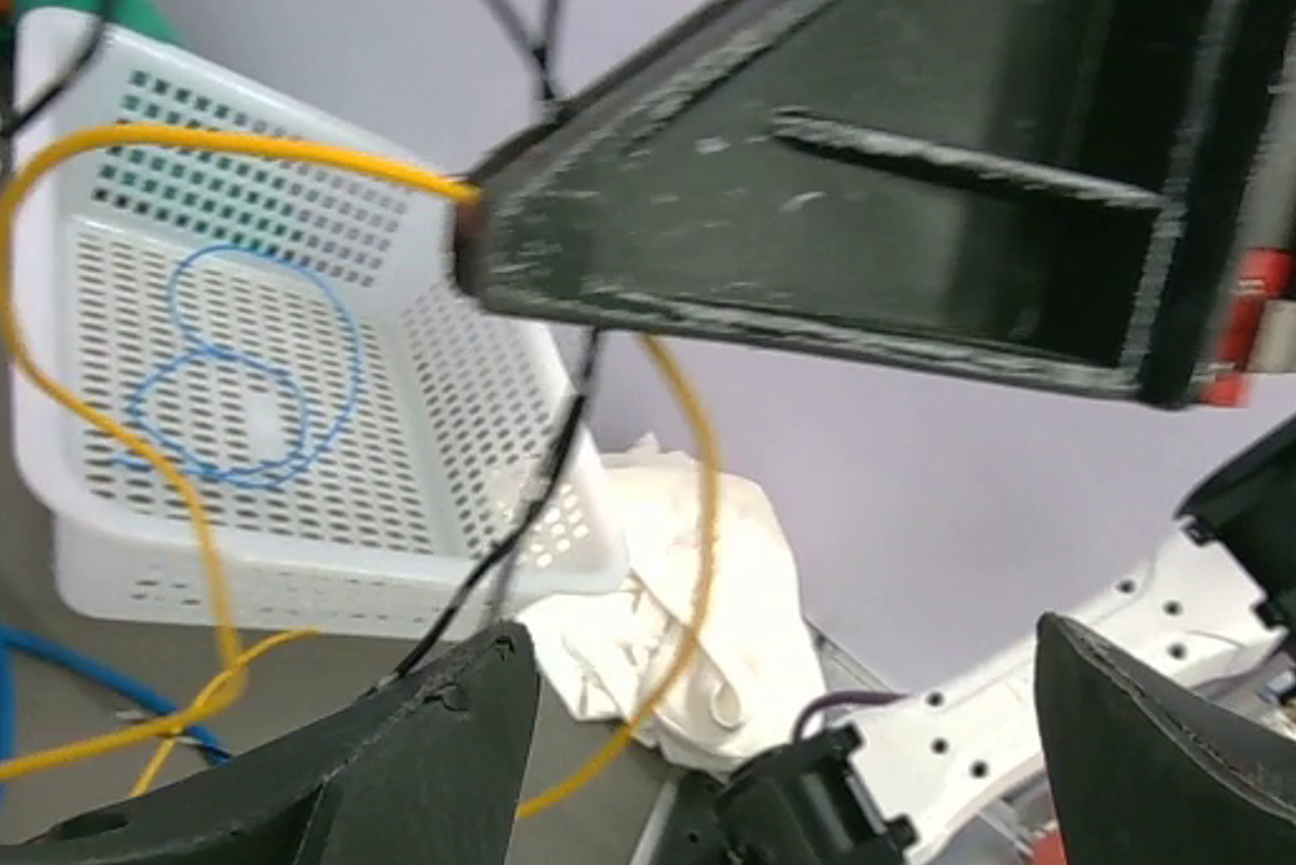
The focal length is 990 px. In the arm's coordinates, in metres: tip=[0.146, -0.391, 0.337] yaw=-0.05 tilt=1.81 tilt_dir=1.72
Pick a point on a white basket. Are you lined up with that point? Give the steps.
White basket: pixel (316, 553)
Going straight down, the gripper lands at: (780, 642)
Error right in the image ~ -0.071 m
Error up in the image ~ 0.193 m
Image right, in the arm's axes = (cos(yaw), sin(yaw)) = (cos(-0.05), sin(-0.05)) = (0.999, -0.050)
Image up, in the arm's axes = (-sin(yaw), cos(yaw)) = (0.050, 0.999)
Move = error right * image right + error up * image up = -0.071 * (0.999, -0.050) + 0.193 * (0.050, 0.999) = (-0.061, 0.196) m
New position = tip + move = (0.146, -0.391) + (-0.061, 0.196) = (0.085, -0.195) m
Distance to move = sqrt((-0.061)**2 + 0.196**2) = 0.205 m
Lined up (within 0.02 m)? 0.205 >= 0.02, so no
